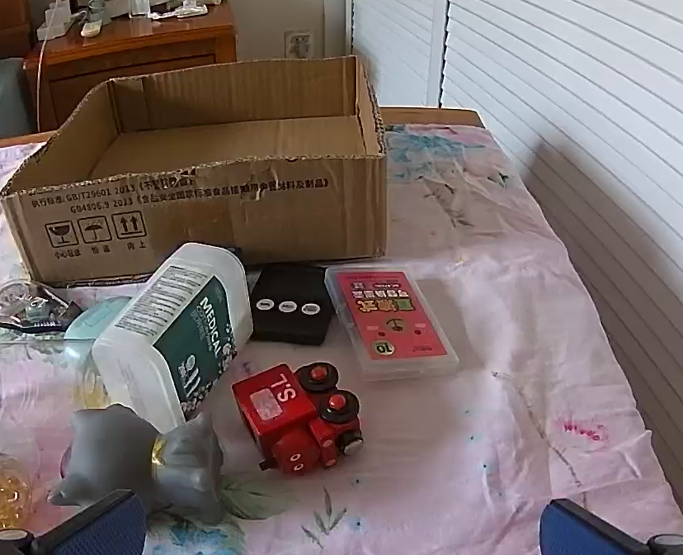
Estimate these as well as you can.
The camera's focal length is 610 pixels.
Q: Between the point at (659, 122) and the point at (158, 42), how much farther out is the latter? (Unit: m)
A: ~0.749 metres.
Q: Which one is closer up, the point at (598, 371) or the point at (244, 500)?
A: The point at (244, 500).
Q: Can you tell if the point at (237, 552) is more than 0.46 metres away from the camera?
A: No.
